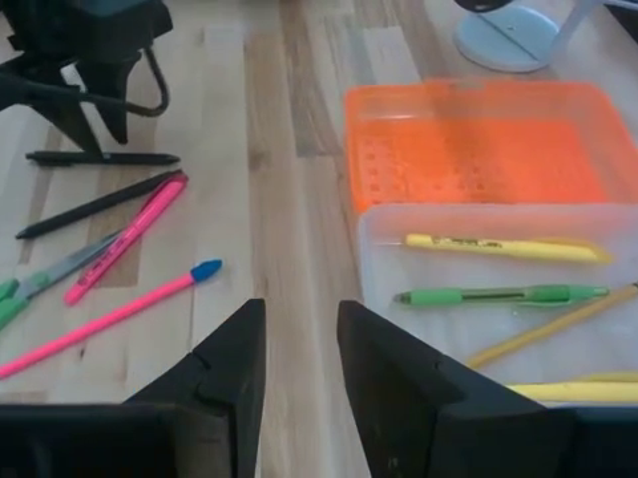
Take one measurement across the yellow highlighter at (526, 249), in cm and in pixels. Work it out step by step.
Actual span ≈ 14.1 cm
Edge pixels: (403, 242), (606, 254)
Span in the image = √((606 - 403)² + (254 - 242)²) = 203 px
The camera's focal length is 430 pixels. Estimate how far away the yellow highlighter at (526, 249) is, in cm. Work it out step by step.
Distance = focal length · actual span / span in the image = 430 · 14.1 / 203 = 29.9 cm
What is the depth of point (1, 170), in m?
0.40
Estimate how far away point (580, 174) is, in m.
0.35
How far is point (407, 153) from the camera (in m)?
0.37
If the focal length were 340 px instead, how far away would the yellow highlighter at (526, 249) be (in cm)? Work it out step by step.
Distance = focal length · actual span / span in the image = 340 · 14.1 / 203 = 23.6 cm
